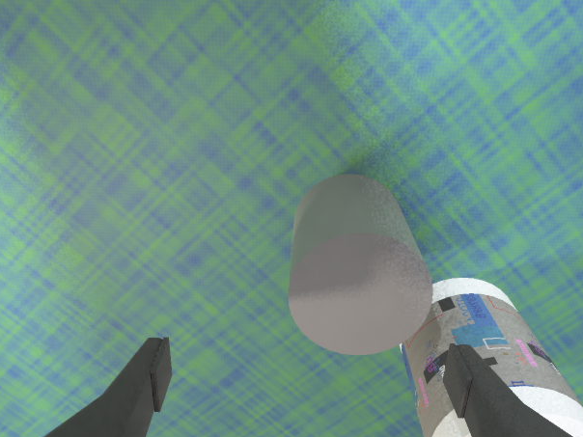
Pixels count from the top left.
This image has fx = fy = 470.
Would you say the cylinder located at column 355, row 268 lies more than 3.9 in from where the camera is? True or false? true
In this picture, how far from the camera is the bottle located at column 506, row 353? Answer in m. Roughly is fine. 0.19 m
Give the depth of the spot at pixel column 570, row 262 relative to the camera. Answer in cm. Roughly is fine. 24 cm
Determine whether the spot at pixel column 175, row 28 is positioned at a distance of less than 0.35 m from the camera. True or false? true
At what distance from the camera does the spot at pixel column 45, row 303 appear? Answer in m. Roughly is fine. 0.26 m
